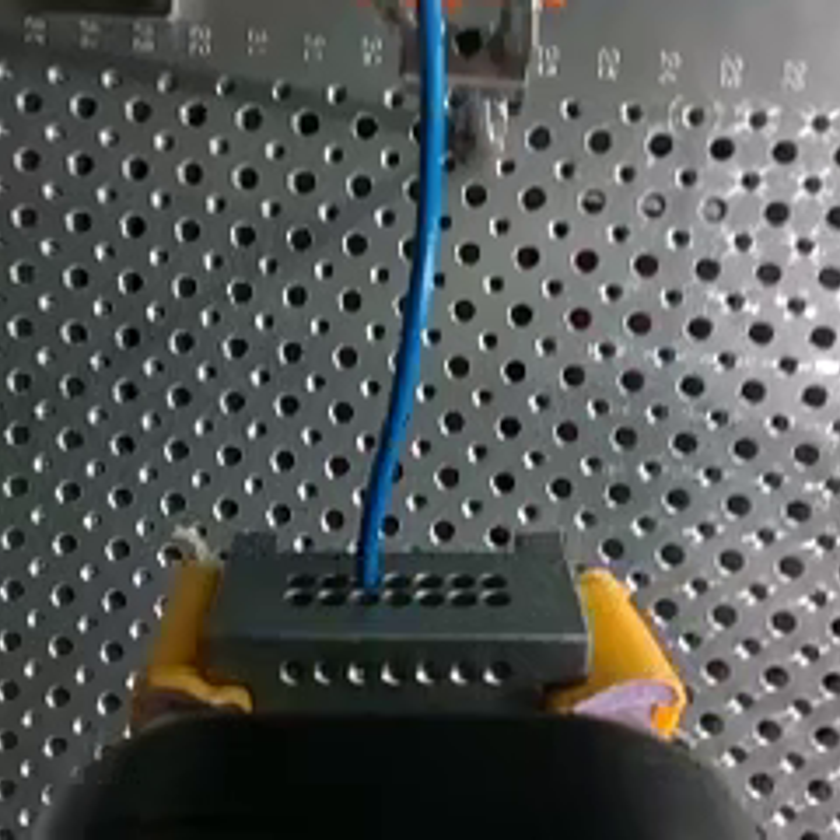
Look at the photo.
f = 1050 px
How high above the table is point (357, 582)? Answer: About 260 mm.
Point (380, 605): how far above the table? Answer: About 263 mm.
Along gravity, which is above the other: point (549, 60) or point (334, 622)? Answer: Point (334, 622).
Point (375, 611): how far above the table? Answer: About 264 mm.
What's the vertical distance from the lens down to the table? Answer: About 372 mm.
